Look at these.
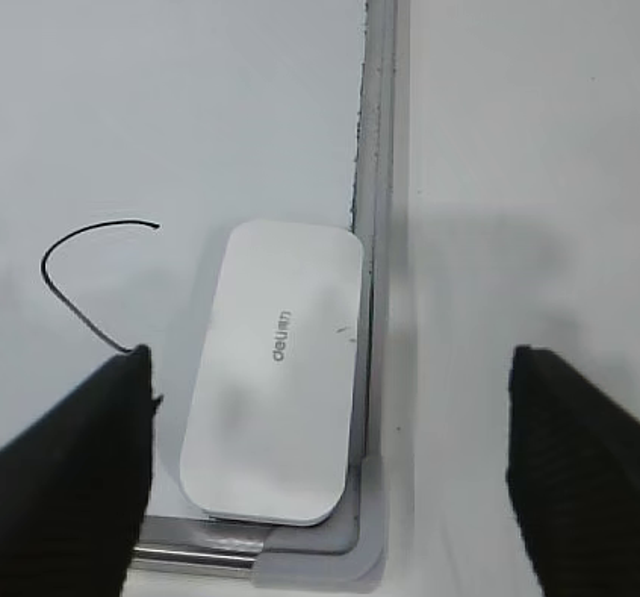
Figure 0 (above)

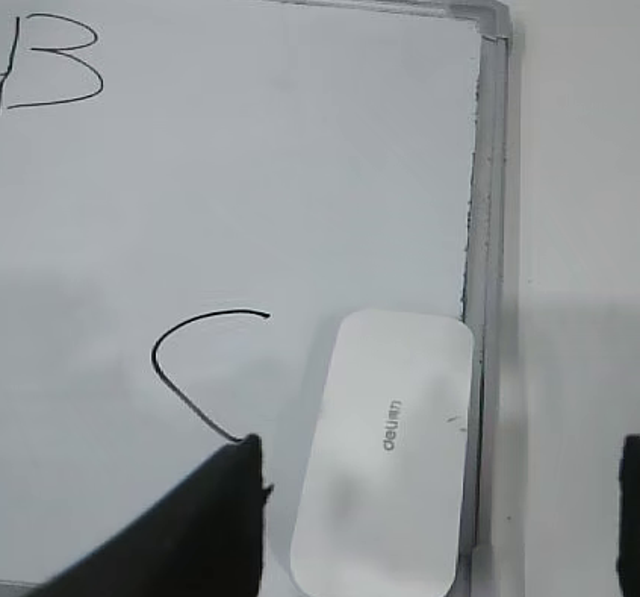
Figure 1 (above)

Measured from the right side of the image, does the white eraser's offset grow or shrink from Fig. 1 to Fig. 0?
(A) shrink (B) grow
B
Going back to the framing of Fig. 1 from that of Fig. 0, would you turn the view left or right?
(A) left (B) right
A
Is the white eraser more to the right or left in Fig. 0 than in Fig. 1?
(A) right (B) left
B
